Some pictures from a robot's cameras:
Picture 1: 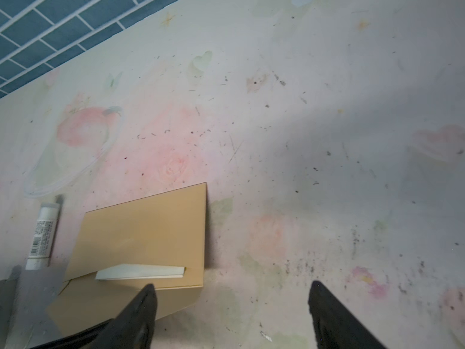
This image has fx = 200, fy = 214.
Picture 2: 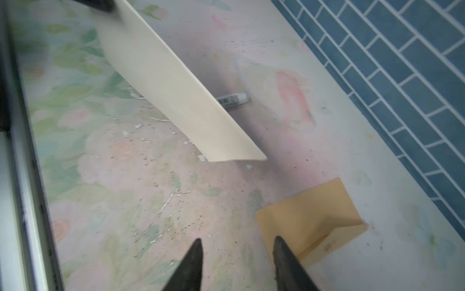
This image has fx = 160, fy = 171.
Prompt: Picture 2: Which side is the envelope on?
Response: Right

